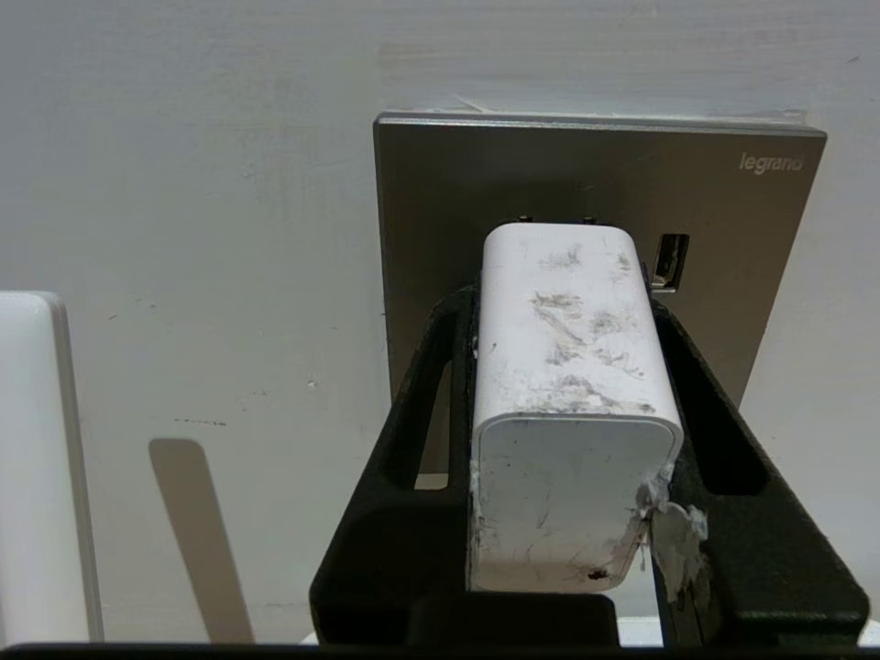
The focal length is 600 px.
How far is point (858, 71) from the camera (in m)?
0.121
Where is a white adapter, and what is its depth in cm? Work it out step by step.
Pixel: (572, 386)
Edges: (474, 405), (678, 412)
Span in the image = sqrt((678 - 474)^2 + (412 - 405)^2) = 204 px
Actual span ≈ 2.9 cm
Distance = focal length * actual span / span in the image = 600 * 2.9 / 204 = 8.5 cm
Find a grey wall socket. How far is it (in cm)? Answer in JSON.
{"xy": [599, 183], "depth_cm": 12.1}
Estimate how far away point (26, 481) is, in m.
0.101
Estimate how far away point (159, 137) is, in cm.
12.2
